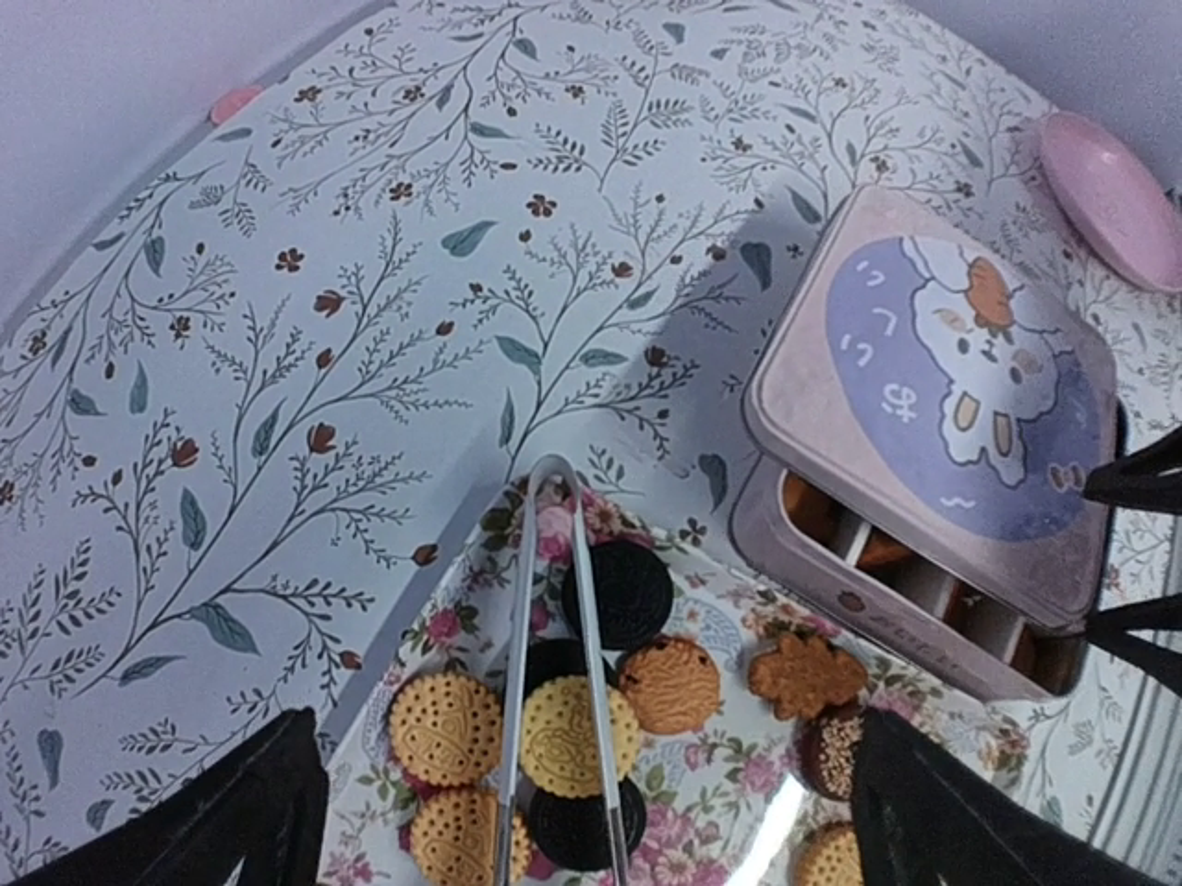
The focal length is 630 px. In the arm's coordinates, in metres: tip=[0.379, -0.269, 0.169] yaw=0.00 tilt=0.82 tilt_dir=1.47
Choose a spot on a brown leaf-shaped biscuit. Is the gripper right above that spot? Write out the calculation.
Brown leaf-shaped biscuit: at (802, 674)
Spot straight below the gripper: (552, 705)
Gap right in the picture: about 0.106 m
Gap up in the picture: about 0.008 m
Picture right, in the arm's axes = (cos(yaw), sin(yaw)) = (cos(0.00), sin(0.00)) = (1.000, 0.000)
Picture up, in the arm's axes = (-sin(yaw), cos(yaw)) = (0.000, 1.000)
Move = gap right * picture right + gap up * picture up = 0.106 * (1.000, 0.000) + 0.008 * (0.000, 1.000) = (0.106, 0.008) m
Goal = tip + move = (0.379, -0.269) + (0.106, 0.008) = (0.485, -0.261) m
Distance to move = sqrt(0.106^2 + 0.008^2) = 0.106 m
Lined up (within 0.02 m)? 0.106 >= 0.02, so no
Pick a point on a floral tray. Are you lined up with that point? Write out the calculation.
Floral tray: at (711, 783)
Spot straight below the gripper: (552, 705)
Gap right in the picture: about 0.068 m
Gap up in the picture: about -0.038 m
Picture right, in the arm's axes = (cos(yaw), sin(yaw)) = (cos(0.00), sin(0.00)) = (1.000, 0.000)
Picture up, in the arm's axes = (-sin(yaw), cos(yaw)) = (0.000, 1.000)
Move = gap right * picture right + gap up * picture up = 0.068 * (1.000, 0.000) + (-0.038) * (0.000, 1.000) = (0.068, -0.038) m
Goal = tip + move = (0.379, -0.269) + (0.068, -0.038) = (0.447, -0.307) m
Distance to move = sqrt(0.068^2 + (-0.038)^2) = 0.078 m
Lined up (within 0.02 m)? 0.078 >= 0.02, so no
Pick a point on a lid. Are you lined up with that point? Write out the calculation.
Lid: at (933, 388)
Spot straight below the gripper: (552, 705)
Gap right in the picture: about 0.157 m
Gap up in the picture: about 0.119 m
Picture right, in the arm's axes = (cos(yaw), sin(yaw)) = (cos(0.00), sin(0.00)) = (1.000, 0.000)
Picture up, in the arm's axes = (-sin(yaw), cos(yaw)) = (0.000, 1.000)
Move = gap right * picture right + gap up * picture up = 0.157 * (1.000, 0.000) + 0.119 * (0.000, 1.000) = (0.157, 0.119) m
Goal = tip + move = (0.379, -0.269) + (0.157, 0.119) = (0.536, -0.150) m
Distance to move = sqrt(0.157^2 + 0.119^2) = 0.197 m
Lined up (within 0.02 m)? 0.197 >= 0.02, so no
